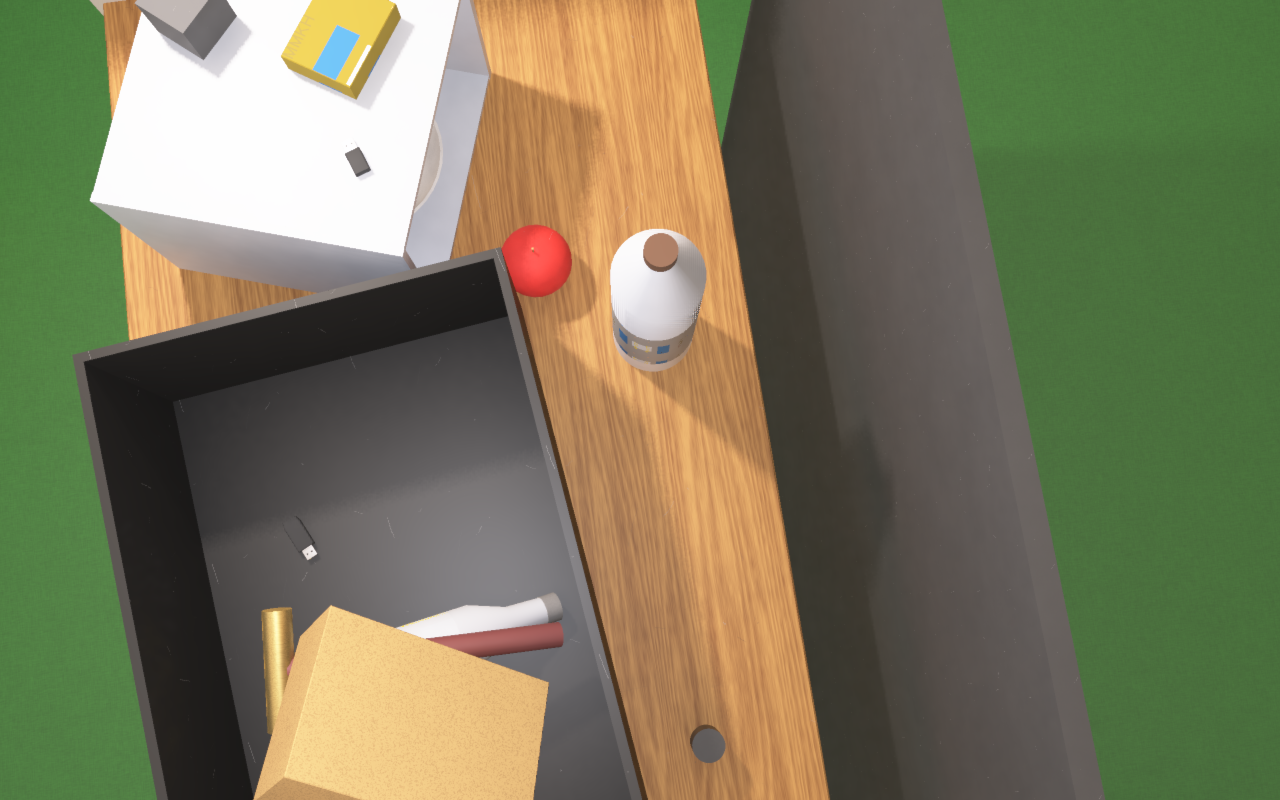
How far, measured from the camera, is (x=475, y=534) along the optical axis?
4.192 ft

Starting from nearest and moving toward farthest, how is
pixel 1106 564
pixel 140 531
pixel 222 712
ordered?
1. pixel 140 531
2. pixel 222 712
3. pixel 1106 564

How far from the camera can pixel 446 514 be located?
1281 mm

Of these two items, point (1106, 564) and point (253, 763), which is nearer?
point (253, 763)

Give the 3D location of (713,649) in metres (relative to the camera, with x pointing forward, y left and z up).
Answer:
(1.263, -0.078, -0.264)

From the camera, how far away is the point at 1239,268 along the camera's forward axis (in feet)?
7.388

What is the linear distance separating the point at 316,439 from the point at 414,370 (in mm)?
128

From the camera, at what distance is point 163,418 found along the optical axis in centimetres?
125.5

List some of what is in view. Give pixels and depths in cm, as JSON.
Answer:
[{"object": "bottle", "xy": [656, 298], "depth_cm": 105.9}, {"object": "USB stick", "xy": [300, 537], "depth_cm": 126.5}]

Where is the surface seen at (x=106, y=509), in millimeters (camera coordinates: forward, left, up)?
(1062, 474, -97)

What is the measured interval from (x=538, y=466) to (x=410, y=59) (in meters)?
0.438

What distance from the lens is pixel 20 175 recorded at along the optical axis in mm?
2256

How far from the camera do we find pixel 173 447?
1263mm

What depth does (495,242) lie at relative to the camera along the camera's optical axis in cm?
133.6

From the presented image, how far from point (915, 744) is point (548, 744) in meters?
0.397

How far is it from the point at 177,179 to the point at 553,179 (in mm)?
411

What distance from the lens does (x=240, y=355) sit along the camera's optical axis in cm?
119.6

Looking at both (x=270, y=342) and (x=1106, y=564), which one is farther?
(x=1106, y=564)
